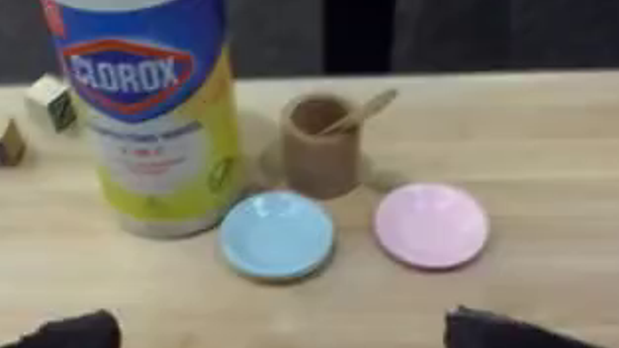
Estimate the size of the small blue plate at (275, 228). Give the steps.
Physical span ≈ 7.9 cm
Edges: (220, 236), (333, 236)
Span in the image = 333 - 220 = 113 px
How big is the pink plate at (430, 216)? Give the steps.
Physical span ≈ 7.9 cm
Edges: (374, 226), (487, 226)
Span in the image = 487 - 374 = 113 px
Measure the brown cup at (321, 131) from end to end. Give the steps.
Physical span ≈ 7.7 cm
Edges: (321, 93), (321, 198)
Span in the image = 198 - 93 = 105 px
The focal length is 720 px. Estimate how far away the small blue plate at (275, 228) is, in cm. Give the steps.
Depth = focal length * physical span / span in the image = 720 * 7.9 / 113 = 50.3 cm
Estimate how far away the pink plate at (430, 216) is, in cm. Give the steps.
Depth = focal length * physical span / span in the image = 720 * 7.9 / 113 = 50.3 cm
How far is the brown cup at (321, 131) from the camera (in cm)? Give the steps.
Depth = focal length * physical span / span in the image = 720 * 7.7 / 105 = 52.8 cm
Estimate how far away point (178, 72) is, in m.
0.420
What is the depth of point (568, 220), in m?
0.528
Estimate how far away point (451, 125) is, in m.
0.596
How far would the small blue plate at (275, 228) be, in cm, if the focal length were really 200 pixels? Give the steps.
Depth = focal length * physical span / span in the image = 200 * 7.9 / 113 = 14.0 cm
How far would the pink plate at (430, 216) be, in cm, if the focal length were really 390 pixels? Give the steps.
Depth = focal length * physical span / span in the image = 390 * 7.9 / 113 = 27.3 cm
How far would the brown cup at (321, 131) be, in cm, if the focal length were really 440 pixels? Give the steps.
Depth = focal length * physical span / span in the image = 440 * 7.7 / 105 = 32.3 cm
